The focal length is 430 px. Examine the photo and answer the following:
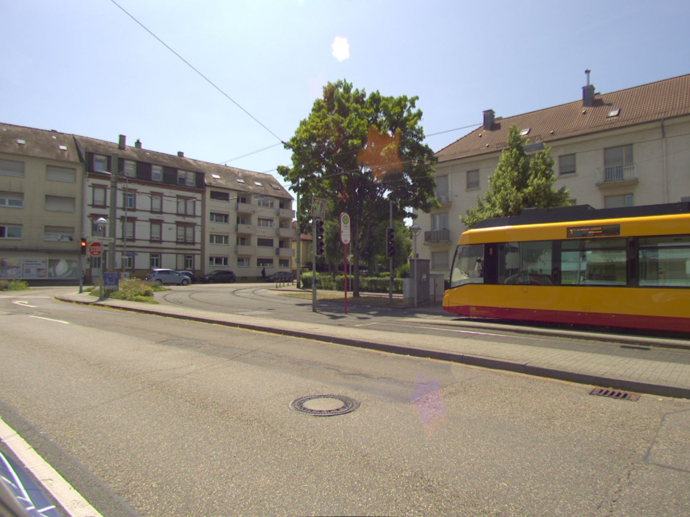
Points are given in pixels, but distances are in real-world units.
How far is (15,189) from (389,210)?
3880 centimetres

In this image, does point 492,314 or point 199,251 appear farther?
point 199,251

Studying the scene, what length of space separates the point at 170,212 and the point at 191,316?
42.7 m

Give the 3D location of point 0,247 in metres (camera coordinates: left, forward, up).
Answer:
(32.40, 41.14, 1.03)

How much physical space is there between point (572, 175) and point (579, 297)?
18827 millimetres

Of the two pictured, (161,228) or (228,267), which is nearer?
(161,228)

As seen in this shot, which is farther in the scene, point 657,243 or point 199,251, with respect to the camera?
point 199,251

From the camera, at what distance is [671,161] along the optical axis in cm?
2366

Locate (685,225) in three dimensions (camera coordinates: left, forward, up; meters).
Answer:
(-7.94, 9.89, 0.74)

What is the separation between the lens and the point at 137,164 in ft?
162

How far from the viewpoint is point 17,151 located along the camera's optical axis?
4300 centimetres

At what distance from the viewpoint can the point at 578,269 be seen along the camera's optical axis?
1364 centimetres

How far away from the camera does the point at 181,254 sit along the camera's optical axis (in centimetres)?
5245

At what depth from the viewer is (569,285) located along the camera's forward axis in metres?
11.5

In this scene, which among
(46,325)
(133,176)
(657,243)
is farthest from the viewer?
(133,176)

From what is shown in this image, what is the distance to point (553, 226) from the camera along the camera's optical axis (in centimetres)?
1184

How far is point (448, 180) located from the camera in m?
32.9

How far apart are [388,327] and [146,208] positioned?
149 ft

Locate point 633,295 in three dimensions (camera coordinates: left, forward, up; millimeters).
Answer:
(-7100, 10469, -891)

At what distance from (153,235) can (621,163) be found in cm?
4613

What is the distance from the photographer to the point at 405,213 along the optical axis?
24.1 metres

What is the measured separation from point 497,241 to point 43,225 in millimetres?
45886

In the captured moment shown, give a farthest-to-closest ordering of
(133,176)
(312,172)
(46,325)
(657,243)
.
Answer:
(133,176) → (312,172) → (46,325) → (657,243)
